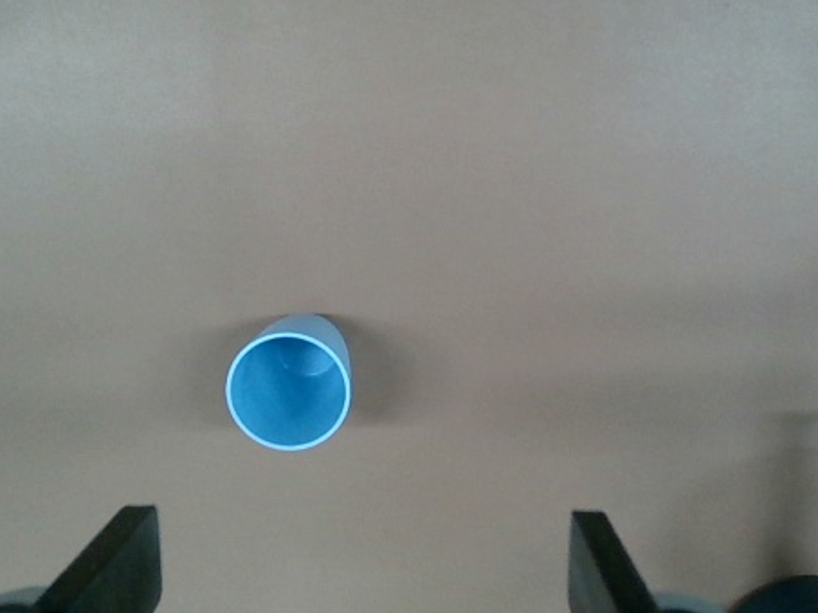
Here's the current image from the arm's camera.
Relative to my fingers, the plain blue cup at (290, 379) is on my left.
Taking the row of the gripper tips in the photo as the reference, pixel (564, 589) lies below it.
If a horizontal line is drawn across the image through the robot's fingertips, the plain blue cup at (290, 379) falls above it.
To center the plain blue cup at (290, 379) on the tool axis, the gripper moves 82 millimeters to the left and 63 millimeters down.
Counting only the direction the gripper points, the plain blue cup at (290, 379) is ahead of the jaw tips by 362 millimeters.
